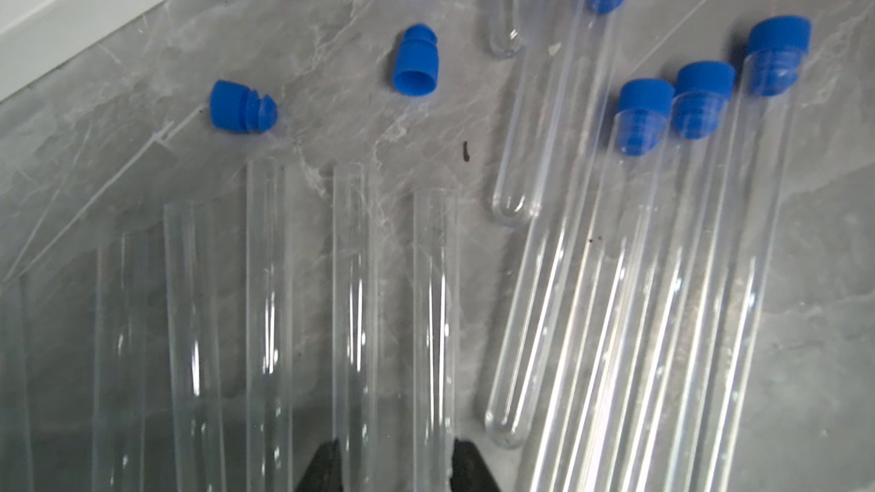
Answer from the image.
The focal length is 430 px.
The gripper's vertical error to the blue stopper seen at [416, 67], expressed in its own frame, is 7 cm up.
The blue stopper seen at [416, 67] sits 11 cm from the gripper's fingertips.
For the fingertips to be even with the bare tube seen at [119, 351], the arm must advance 5 cm.
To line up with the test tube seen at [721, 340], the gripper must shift right.
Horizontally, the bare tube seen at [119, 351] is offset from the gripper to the left.
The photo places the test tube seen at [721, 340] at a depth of 14 cm.
